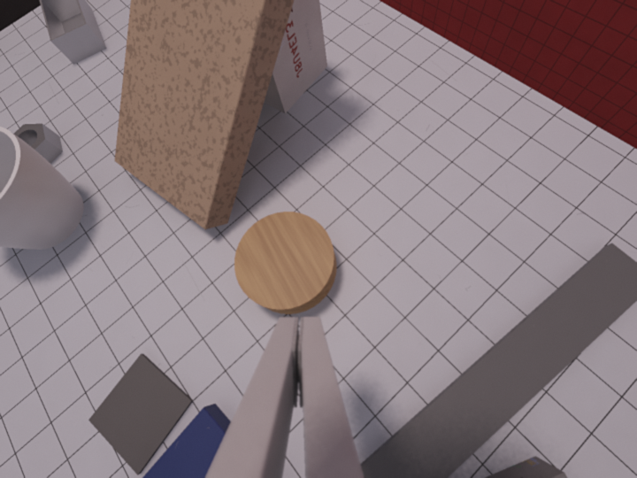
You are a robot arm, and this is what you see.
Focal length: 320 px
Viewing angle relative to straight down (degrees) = 21
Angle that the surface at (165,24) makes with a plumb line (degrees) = 50
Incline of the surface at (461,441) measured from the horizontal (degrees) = 0
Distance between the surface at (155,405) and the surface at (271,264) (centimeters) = 11.0
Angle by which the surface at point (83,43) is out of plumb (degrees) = 0
